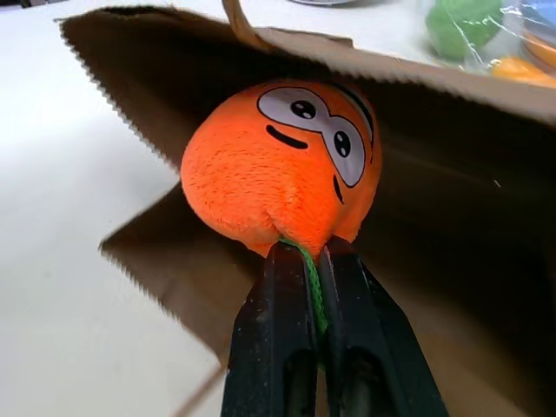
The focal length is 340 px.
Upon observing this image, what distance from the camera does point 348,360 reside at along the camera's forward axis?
2.42 inches

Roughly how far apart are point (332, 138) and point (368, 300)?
5.2 centimetres

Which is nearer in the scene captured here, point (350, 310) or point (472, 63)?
point (350, 310)

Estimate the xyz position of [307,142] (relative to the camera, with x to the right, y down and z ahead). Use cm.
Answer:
(1.0, -1.9, 9.8)

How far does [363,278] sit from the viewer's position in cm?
7.4

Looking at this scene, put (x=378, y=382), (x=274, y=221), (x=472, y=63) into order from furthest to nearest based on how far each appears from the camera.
(x=472, y=63), (x=274, y=221), (x=378, y=382)

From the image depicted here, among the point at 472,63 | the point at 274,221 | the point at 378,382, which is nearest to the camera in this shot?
the point at 378,382

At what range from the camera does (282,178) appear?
3.62 inches

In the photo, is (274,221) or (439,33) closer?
(274,221)

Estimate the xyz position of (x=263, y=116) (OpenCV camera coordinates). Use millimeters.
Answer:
(-2, -27, 102)

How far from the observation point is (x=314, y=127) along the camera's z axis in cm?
10.2

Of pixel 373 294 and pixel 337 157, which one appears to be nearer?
pixel 373 294

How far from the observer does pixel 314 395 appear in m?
0.062

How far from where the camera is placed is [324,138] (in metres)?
0.101

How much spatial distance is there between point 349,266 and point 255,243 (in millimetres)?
31

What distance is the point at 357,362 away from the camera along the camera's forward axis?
0.061 metres

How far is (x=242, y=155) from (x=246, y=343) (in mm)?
52

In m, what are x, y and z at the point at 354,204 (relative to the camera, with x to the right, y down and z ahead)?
(0.026, -0.001, 0.108)

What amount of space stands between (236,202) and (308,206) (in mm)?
20

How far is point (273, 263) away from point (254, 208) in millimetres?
18

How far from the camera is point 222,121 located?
0.106 m

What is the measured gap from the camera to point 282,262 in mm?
80

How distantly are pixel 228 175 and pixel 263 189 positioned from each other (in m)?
0.012
